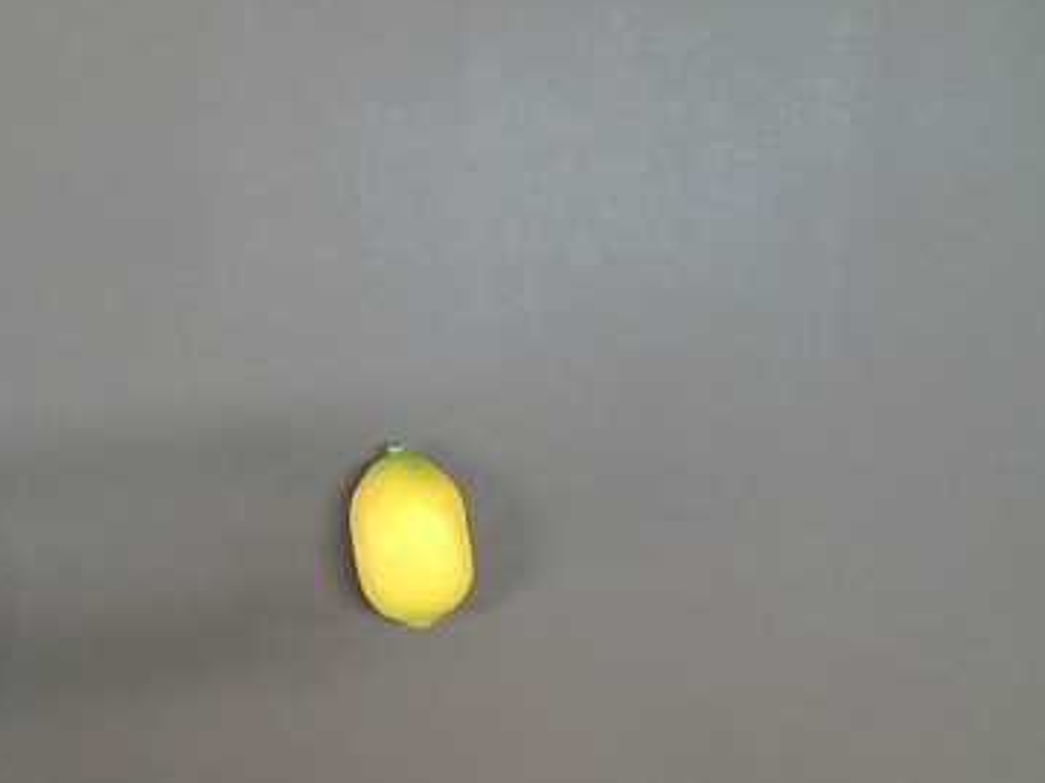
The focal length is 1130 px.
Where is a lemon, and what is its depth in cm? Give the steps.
Location: (411, 539)
Edges: (399, 445), (422, 627)
Size in pixels = sqrt((422 - 399)^2 + (627 - 445)^2) = 183 px
Actual size ≈ 9.3 cm
Distance from the camera = focal length * actual size / size in pixels = 1130 * 9.3 / 183 = 57.4 cm
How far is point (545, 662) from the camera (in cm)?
62.1
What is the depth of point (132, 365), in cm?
59.0
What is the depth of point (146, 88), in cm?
56.4
